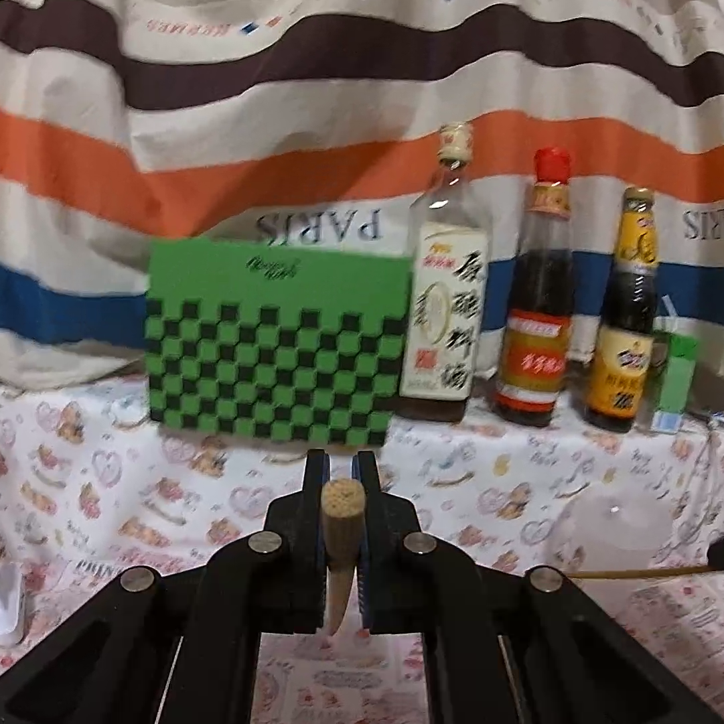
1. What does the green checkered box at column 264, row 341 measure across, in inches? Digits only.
6.9
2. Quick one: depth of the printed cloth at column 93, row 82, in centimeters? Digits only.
24.1
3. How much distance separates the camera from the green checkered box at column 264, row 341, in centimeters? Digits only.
26.5
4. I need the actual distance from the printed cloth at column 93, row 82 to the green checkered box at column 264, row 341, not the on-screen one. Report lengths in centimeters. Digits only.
26.7
